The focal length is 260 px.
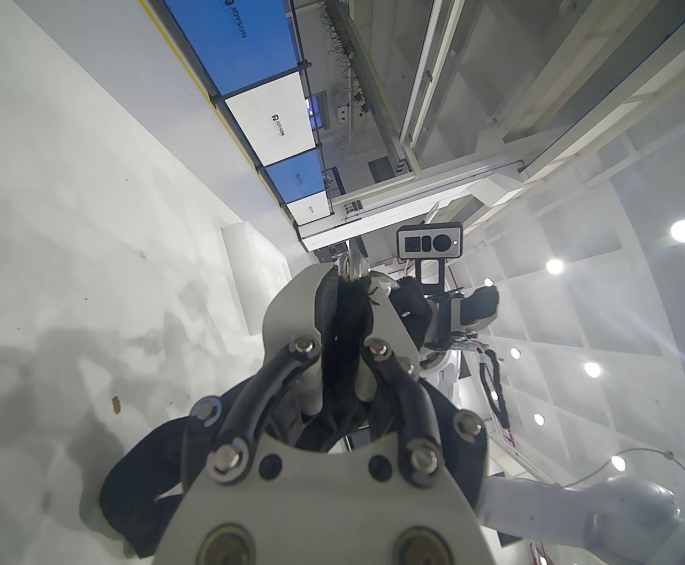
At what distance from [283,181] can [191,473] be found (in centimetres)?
477.8

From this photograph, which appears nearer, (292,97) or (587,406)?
(292,97)

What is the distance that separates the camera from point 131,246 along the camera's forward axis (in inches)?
9.09

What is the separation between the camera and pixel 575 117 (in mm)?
3338

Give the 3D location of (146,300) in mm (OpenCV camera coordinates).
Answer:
(-165, 12, 227)

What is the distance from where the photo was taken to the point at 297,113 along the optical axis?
11.328 ft

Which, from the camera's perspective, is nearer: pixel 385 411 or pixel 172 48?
pixel 385 411

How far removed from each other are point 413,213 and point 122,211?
18.638 ft

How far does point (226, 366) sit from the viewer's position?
1.066ft

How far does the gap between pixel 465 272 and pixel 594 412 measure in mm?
3997

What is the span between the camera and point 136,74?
1656 millimetres

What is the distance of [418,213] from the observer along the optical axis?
17.563 ft

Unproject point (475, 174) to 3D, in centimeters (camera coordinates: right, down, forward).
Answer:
(263.0, -199.8, 442.3)

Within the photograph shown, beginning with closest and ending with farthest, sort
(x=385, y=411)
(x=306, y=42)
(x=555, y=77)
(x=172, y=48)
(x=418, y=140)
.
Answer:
(x=385, y=411), (x=172, y=48), (x=555, y=77), (x=306, y=42), (x=418, y=140)

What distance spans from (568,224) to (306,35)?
18.545 ft

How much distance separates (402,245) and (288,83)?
3.808m

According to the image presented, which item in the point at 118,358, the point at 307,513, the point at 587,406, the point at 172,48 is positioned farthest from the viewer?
the point at 587,406

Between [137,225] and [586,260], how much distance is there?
17.764ft

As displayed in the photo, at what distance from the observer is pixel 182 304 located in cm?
27.9

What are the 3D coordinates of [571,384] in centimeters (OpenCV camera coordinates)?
(445.0, 176.8, 435.3)

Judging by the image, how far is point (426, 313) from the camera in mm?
190

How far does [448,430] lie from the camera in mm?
74

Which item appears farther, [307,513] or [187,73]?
[187,73]
